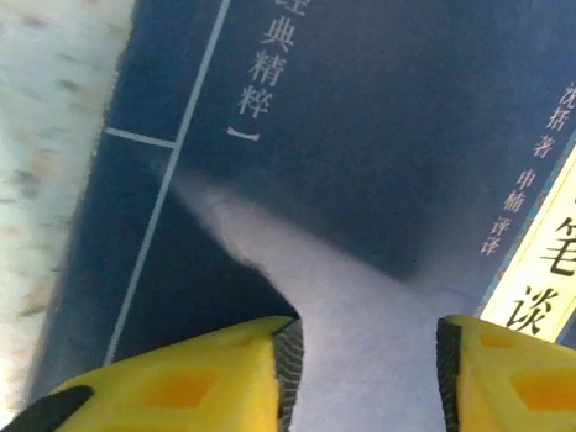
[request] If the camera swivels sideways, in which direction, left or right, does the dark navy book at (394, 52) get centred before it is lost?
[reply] right
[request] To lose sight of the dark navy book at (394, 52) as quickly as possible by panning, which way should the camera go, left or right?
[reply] left
